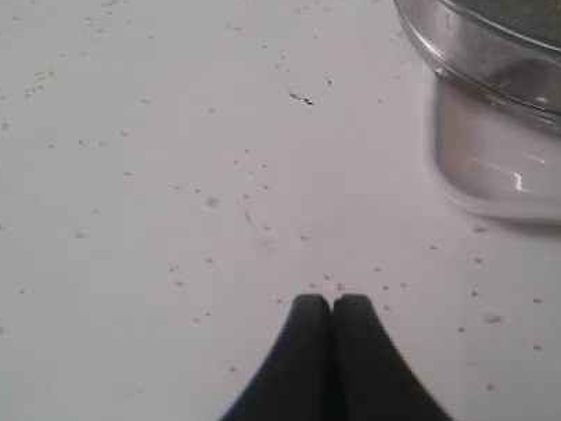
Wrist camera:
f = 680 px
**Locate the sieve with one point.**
column 531, row 69

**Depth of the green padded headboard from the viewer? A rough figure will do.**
No green padded headboard in view, so I can't say.

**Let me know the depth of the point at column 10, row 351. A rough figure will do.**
0.26 m

